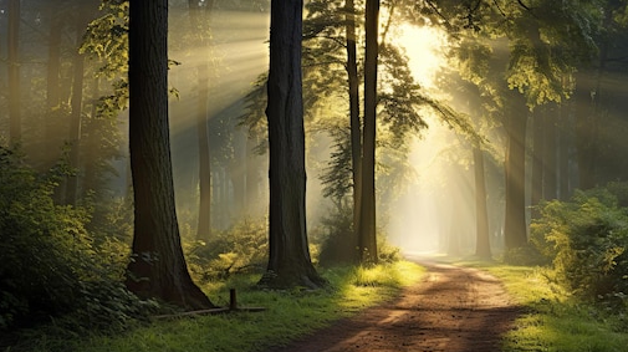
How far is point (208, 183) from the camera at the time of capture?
91.2 ft

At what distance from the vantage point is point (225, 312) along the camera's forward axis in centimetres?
1085

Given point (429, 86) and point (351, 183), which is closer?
point (351, 183)

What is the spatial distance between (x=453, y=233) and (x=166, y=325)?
173ft

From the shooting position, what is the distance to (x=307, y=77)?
78.4 feet

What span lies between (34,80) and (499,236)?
40674mm

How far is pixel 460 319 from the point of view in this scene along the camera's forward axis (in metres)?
11.9

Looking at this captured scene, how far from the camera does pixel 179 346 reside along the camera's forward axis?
846cm

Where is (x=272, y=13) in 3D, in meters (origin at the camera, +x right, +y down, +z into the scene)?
(-0.96, -3.83, 15.30)

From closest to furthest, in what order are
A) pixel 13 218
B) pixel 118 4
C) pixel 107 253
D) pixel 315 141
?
pixel 13 218, pixel 107 253, pixel 118 4, pixel 315 141

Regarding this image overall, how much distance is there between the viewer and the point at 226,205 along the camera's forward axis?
52.6 metres

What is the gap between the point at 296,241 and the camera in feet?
50.1

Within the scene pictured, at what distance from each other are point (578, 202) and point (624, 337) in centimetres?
961

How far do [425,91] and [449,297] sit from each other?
10376 mm

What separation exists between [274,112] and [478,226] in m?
26.3

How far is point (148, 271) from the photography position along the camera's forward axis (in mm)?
10477

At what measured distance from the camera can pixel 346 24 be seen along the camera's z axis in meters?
21.6

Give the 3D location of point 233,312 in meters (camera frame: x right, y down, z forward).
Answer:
(-1.34, 2.27, 10.91)

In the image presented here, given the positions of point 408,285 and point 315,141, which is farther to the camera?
point 315,141

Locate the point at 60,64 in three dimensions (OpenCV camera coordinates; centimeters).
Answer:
(-1191, -526, 3105)

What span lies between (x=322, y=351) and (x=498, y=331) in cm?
299

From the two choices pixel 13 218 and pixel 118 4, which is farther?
pixel 118 4

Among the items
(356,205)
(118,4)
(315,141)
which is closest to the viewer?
(118,4)
